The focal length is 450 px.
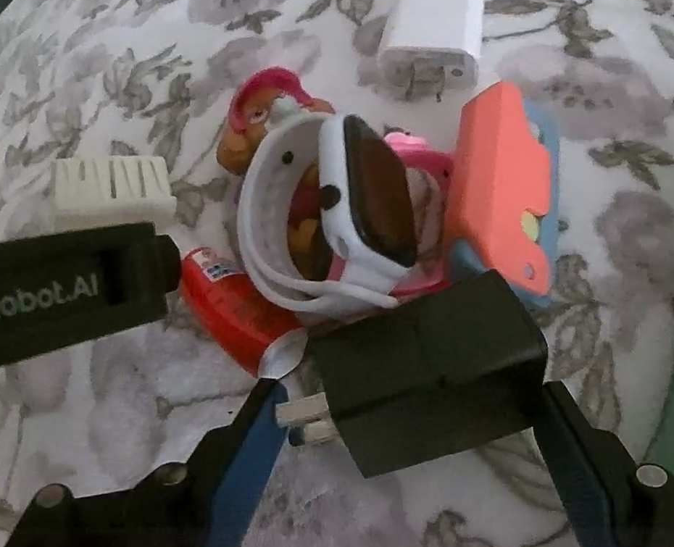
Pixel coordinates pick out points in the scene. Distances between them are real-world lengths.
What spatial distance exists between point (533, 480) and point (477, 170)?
0.097 meters

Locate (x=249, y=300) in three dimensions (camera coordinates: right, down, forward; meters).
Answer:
(-0.028, 0.008, 0.140)

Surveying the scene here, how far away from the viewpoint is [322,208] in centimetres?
9.4

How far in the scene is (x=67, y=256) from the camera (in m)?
0.070

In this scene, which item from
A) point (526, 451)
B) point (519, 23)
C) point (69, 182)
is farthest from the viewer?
point (519, 23)

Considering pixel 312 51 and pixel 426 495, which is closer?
pixel 426 495

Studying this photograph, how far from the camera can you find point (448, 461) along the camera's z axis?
12.7 centimetres

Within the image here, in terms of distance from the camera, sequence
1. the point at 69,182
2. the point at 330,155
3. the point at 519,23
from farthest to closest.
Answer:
the point at 519,23 > the point at 69,182 > the point at 330,155

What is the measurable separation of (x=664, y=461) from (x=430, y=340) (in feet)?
0.275

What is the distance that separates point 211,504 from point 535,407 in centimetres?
7.8

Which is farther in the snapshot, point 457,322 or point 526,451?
point 526,451

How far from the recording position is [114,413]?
0.536 ft

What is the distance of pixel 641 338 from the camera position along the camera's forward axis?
121 mm

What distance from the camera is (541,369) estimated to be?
3.57 inches

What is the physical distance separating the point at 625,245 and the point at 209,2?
273 mm

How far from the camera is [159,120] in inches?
8.43

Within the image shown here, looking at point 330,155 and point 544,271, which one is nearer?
point 330,155

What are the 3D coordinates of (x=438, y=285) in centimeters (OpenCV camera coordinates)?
(3.0, 0.4, 13.0)

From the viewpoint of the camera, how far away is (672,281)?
12.3 centimetres

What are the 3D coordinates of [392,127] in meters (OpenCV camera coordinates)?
(0.021, -0.059, 0.173)

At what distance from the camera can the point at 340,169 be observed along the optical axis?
96 millimetres

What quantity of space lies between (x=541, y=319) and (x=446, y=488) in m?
0.062
